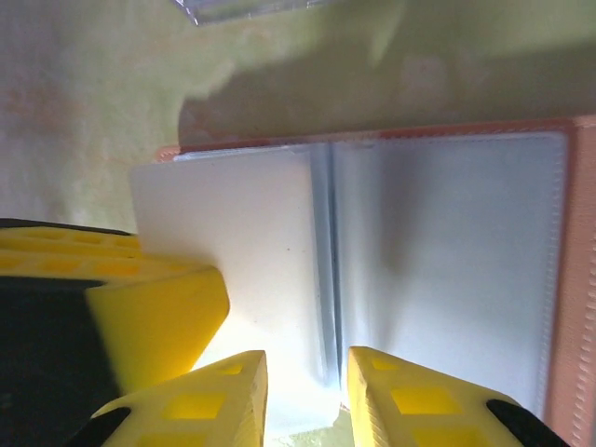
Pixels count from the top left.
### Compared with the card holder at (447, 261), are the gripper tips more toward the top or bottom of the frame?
bottom

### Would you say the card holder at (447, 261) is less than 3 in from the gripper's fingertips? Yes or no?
yes

